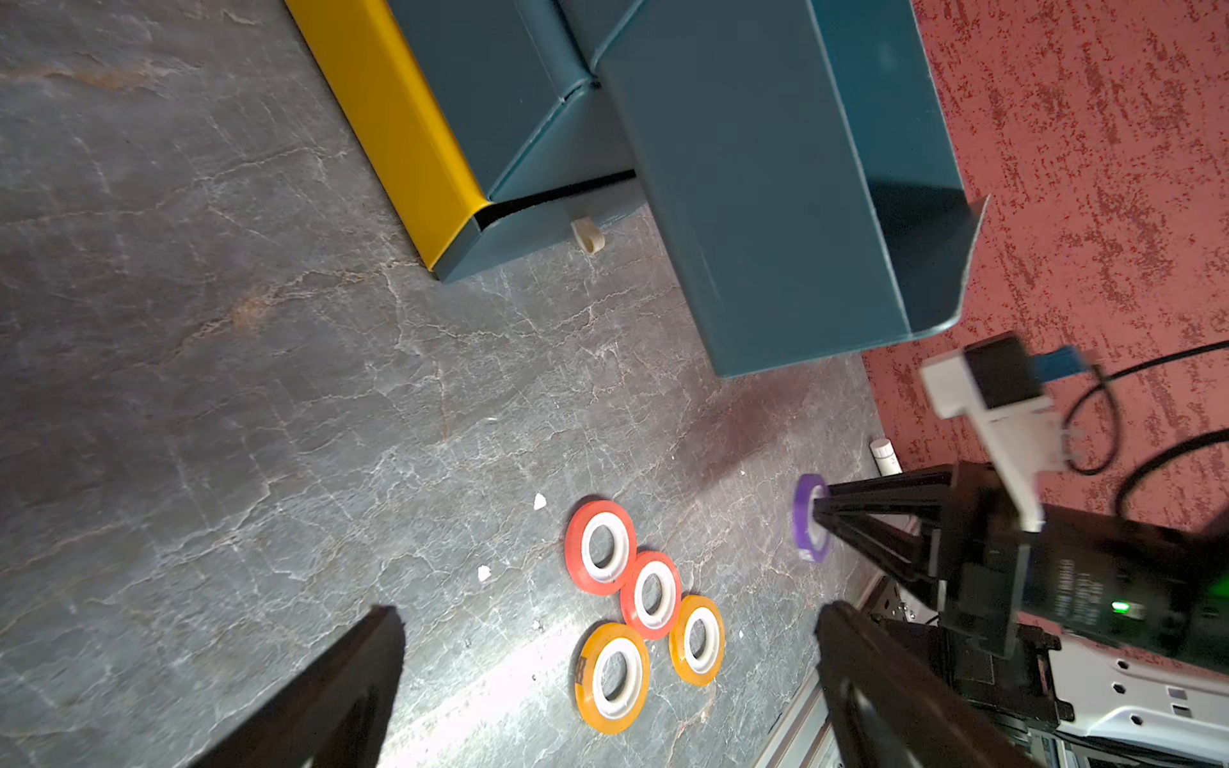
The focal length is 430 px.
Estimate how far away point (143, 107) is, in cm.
18.3
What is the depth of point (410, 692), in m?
0.20
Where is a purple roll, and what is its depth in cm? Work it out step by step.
Position in the image: (813, 539)
Edge pixels: (808, 474), (813, 561)
Size in pixels = √((813 - 808)² + (561 - 474)²) = 87 px
True size ≈ 5.7 cm
Distance = focal length × true size / size in pixels = 430 × 5.7 / 87 = 28.2 cm
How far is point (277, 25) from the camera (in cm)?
22.4
